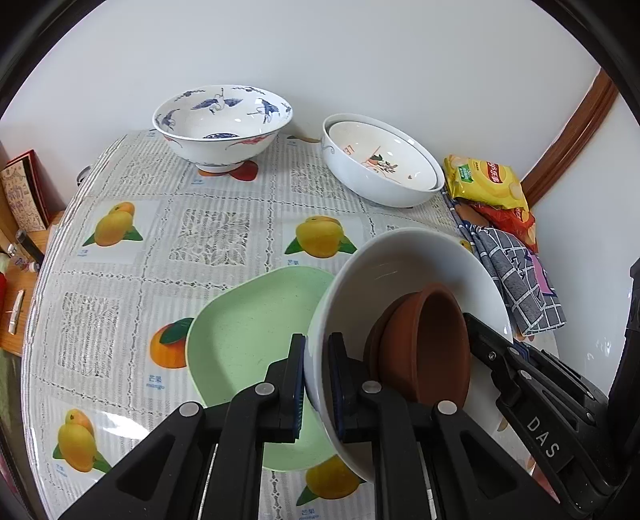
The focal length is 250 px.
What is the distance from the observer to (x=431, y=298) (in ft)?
0.370

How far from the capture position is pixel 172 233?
0.748 feet

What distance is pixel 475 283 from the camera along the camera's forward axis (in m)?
0.123

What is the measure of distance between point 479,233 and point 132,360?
47.2cm

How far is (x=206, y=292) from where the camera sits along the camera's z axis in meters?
0.210

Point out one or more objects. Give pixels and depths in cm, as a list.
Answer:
- plain white bowl [400,264]: 13.0 cm
- light green plate [244,340]: 18.6 cm
- blue crane-pattern bowl [222,124]: 30.1 cm

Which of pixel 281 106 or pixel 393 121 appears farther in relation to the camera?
pixel 393 121

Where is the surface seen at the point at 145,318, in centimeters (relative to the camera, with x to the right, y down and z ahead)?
(-15.3, 3.6, 18.2)

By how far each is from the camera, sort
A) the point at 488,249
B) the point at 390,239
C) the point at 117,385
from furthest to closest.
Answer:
the point at 488,249 > the point at 117,385 > the point at 390,239

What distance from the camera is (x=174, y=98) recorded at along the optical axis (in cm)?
22.8

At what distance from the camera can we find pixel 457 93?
30.6 cm

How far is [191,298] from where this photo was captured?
204mm

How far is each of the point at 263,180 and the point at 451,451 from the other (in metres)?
0.325

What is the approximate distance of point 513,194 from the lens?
340mm

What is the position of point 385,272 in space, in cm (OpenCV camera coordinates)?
(3.7, -0.3, 13.0)

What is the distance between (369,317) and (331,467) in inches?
5.80

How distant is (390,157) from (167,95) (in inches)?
15.79

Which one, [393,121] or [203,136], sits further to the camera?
[393,121]
